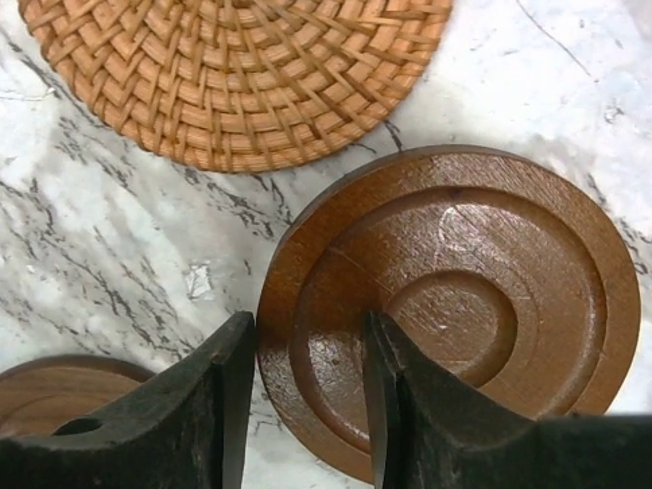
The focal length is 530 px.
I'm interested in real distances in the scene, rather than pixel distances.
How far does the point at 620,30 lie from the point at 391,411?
114 mm

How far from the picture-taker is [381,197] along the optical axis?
0.444 feet

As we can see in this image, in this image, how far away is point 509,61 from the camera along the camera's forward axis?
5.33 inches

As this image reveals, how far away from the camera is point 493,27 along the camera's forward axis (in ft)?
0.436

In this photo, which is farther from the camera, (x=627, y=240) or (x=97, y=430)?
(x=627, y=240)

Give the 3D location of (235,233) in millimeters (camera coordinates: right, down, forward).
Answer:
(-26, -3, 151)

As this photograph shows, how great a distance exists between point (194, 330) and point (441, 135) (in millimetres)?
92

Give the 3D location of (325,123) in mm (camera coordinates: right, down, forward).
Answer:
(0, -31, 136)

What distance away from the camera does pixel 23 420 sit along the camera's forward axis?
0.166 meters

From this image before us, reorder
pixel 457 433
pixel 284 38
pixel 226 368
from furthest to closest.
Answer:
pixel 284 38 → pixel 226 368 → pixel 457 433

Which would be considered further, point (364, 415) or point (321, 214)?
point (364, 415)

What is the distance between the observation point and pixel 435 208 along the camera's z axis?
13.8cm

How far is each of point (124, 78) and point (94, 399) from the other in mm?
96

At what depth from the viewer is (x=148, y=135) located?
137 mm

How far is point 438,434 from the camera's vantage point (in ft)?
0.210

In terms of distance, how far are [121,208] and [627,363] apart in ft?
0.491

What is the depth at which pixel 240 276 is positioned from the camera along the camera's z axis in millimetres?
155

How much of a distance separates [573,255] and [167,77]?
0.375ft

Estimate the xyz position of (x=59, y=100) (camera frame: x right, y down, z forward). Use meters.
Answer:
(-0.070, -0.038, 0.139)

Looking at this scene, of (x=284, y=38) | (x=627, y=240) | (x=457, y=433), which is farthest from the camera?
(x=627, y=240)

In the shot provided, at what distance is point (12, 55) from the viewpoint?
0.445 feet

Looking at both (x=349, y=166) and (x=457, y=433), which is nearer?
(x=457, y=433)

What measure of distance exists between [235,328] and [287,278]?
24 mm
